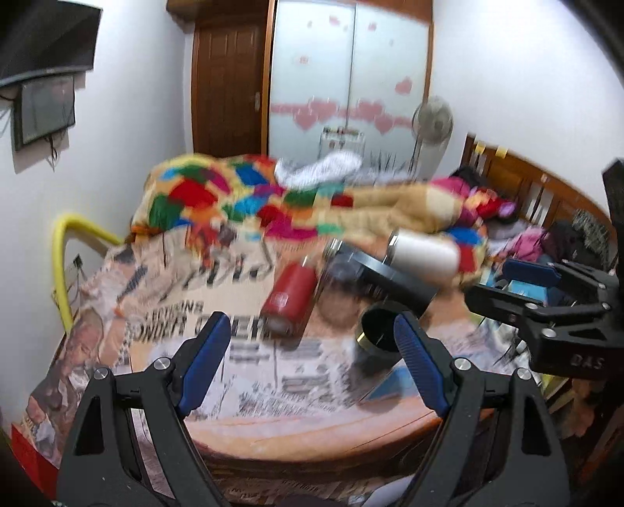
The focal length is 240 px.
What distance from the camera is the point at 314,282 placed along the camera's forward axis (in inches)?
14.73

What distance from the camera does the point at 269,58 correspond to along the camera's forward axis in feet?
5.035

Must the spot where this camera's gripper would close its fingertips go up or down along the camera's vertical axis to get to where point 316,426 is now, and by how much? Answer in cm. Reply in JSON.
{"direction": "down", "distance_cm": 17.7}

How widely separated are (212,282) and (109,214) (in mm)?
1387

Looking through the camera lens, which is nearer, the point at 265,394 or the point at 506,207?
the point at 265,394

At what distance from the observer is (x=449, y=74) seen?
142.1 centimetres

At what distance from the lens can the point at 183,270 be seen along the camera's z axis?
1.887 feet

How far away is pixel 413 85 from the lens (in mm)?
1764

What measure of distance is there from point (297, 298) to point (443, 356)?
0.883ft

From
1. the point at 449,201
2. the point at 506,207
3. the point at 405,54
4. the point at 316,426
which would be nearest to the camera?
the point at 316,426

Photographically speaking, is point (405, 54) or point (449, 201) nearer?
point (449, 201)

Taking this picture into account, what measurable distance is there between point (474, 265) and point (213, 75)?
2.937 metres

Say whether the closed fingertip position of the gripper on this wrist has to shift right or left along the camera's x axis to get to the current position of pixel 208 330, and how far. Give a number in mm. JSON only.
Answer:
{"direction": "left", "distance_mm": 44}

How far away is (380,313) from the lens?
0.279 m

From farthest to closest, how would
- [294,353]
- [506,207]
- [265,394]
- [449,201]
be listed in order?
[506,207], [449,201], [294,353], [265,394]

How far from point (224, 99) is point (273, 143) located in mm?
984

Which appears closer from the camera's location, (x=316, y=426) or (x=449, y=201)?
(x=316, y=426)

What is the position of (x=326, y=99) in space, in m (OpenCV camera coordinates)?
(0.123, -1.365, 1.839)

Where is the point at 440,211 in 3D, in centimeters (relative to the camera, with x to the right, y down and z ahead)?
(44.8, -14.1, 74.5)

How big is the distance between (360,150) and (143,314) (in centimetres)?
185.7

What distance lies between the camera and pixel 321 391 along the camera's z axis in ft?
0.896

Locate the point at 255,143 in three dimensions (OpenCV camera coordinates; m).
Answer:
(-0.667, -1.259, 2.539)

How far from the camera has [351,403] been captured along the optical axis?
0.260 m

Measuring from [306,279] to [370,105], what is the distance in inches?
83.97

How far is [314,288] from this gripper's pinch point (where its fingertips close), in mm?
244

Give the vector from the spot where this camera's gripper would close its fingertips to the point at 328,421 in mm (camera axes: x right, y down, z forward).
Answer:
(19, 173, 108)

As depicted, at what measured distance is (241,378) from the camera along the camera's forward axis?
11.02 inches
